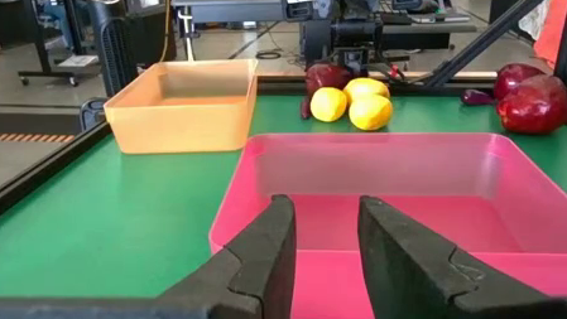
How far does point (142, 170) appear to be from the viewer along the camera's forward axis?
510 mm

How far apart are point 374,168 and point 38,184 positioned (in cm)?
39.1

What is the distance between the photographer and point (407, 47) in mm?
1149

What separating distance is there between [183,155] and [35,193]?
0.568 ft

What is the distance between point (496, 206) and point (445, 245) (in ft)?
1.200

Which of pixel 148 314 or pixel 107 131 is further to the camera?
pixel 107 131

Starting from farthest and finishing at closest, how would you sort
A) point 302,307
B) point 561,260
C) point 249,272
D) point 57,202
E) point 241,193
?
1. point 57,202
2. point 241,193
3. point 302,307
4. point 561,260
5. point 249,272

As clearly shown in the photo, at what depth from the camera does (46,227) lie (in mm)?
412

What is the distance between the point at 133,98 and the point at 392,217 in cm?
60.9

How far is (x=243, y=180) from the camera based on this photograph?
0.368 meters

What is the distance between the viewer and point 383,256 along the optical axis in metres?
0.085

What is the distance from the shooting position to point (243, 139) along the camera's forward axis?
55.4cm

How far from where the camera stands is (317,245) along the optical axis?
362 millimetres

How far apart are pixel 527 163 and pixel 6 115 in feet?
13.854

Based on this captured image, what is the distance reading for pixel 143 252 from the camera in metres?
0.370

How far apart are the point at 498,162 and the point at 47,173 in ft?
1.675

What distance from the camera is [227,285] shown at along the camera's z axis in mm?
62

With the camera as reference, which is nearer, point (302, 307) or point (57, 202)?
point (302, 307)

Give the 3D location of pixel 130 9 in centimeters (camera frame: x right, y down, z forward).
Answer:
(-65.2, -64.2, 172.4)

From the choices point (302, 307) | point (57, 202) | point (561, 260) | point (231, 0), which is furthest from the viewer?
point (231, 0)

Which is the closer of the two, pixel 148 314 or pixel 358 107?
pixel 148 314

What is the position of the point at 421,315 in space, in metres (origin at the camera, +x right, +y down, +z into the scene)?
(0.023, 0.026, 0.068)

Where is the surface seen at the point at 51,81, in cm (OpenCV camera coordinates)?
(-257.2, -86.9, 451.1)
